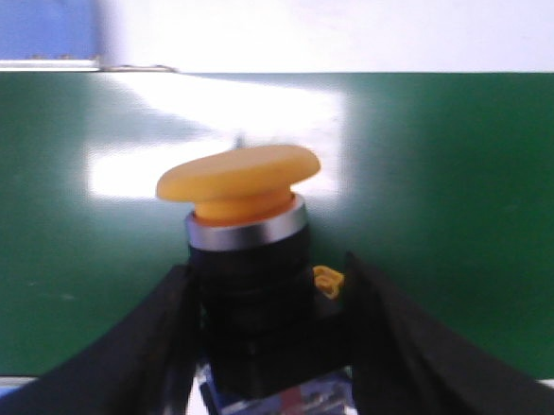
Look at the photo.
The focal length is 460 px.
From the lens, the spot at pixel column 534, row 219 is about 223 mm away.
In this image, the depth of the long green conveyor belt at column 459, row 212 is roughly 223 mm.
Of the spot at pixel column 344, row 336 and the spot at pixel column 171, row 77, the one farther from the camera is the spot at pixel column 171, row 77.
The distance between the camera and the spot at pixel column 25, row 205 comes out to 225 mm.
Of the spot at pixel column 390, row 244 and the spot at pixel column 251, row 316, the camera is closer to the spot at pixel column 251, row 316.
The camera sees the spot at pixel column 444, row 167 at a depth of 221 mm.
